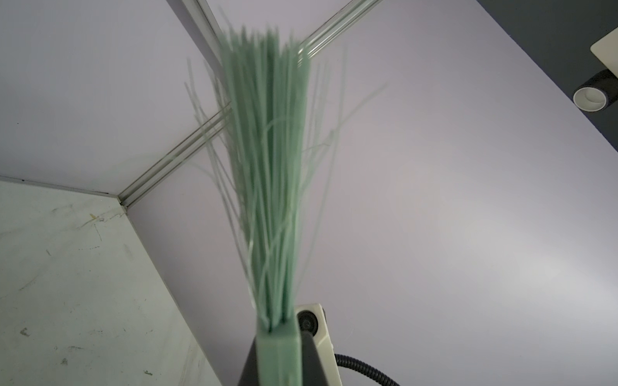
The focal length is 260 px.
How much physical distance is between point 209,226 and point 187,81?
0.315 meters

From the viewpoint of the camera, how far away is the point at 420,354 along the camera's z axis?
587 mm

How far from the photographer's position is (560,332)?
573 mm

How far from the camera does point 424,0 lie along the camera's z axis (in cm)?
68.0

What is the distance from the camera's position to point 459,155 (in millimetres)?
627

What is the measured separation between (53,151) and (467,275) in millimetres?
831

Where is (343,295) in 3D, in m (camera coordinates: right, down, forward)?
(0.075, 0.223, 0.608)

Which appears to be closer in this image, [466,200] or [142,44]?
[142,44]

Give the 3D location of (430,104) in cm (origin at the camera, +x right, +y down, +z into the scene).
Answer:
(28.0, -19.1, 64.6)

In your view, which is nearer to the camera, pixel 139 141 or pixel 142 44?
pixel 142 44

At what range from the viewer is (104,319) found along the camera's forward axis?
37.2 cm

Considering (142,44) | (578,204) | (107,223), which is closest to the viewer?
(142,44)

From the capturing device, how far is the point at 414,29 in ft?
2.204

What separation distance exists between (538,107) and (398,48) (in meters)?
0.326

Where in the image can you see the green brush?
(269, 173)

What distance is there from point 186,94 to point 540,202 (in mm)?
774

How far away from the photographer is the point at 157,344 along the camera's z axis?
43.4 centimetres

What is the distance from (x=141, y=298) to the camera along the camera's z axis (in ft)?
1.521
